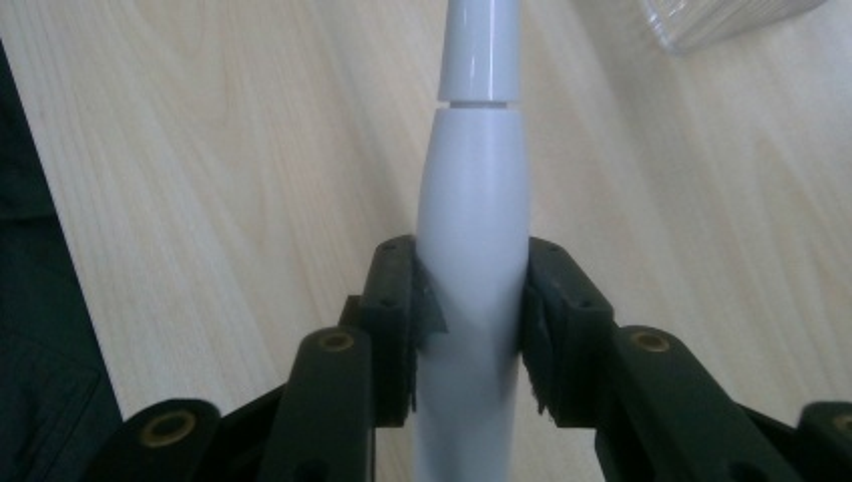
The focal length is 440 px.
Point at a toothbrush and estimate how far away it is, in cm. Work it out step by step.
Location: (475, 189)
Opposite edges: (416, 240), (527, 241)
Size in pixels = √((527 − 416)² + (241 − 240)²) = 111 px
Physical size ≈ 2.3 cm
Depth = focal length × physical size ÷ size in pixels = 440 × 2.3 ÷ 111 = 9.1 cm
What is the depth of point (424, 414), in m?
0.100
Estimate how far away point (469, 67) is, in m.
0.081
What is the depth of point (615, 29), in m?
0.173
